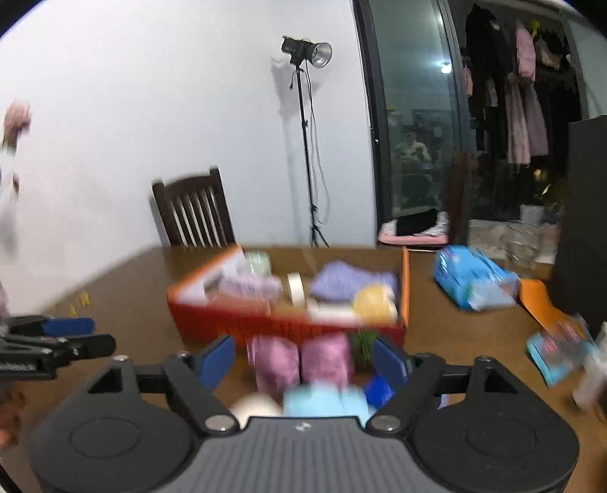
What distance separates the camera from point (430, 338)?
34.4cm

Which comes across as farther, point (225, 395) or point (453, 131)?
point (453, 131)

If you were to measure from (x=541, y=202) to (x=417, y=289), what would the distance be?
10.983ft

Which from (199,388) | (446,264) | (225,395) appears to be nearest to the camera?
(199,388)

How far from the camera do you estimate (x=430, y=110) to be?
152.0 centimetres

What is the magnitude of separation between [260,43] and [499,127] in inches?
97.26

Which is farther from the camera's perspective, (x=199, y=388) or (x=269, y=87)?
(x=269, y=87)

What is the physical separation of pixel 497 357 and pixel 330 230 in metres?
1.733

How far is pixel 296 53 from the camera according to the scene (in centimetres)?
132.1

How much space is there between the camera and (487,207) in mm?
2750

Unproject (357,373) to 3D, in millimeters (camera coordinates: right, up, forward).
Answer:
(61, -114, 306)

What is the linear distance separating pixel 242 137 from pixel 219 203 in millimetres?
468

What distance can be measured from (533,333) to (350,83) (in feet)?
5.893

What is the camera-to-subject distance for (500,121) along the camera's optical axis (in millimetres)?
2089

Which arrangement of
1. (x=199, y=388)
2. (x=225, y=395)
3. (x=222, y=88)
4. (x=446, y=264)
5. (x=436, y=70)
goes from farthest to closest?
(x=436, y=70) > (x=222, y=88) > (x=446, y=264) > (x=225, y=395) > (x=199, y=388)

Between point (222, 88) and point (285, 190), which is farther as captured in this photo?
point (285, 190)

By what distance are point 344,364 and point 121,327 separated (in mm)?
417

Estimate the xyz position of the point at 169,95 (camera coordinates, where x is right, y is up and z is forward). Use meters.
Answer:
(-0.549, 0.732, 0.886)

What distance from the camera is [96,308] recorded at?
0.521m

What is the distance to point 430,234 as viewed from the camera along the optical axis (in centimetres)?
143.9

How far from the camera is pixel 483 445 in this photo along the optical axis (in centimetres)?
4.1

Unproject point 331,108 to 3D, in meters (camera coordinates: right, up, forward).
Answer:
(0.177, 1.083, 1.608)

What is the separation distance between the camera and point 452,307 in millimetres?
398
